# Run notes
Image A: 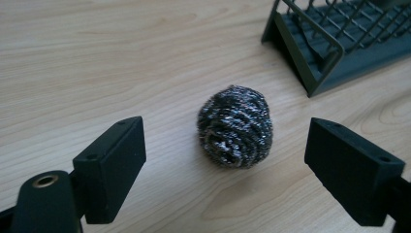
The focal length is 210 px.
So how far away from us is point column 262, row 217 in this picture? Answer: 0.151 m
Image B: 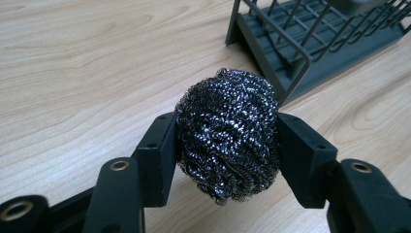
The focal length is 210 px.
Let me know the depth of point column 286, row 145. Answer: 0.088 m
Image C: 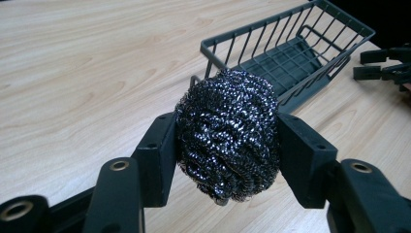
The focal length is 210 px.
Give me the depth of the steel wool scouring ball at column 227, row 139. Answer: 0.085 m
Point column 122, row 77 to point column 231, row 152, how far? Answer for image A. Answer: 0.133 m
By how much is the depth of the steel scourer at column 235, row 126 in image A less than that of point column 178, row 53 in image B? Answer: 0.084 m
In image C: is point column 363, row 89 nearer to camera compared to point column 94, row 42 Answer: Nope
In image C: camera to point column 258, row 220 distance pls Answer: 0.221 m
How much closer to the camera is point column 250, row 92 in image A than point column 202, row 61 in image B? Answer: 0.064 m
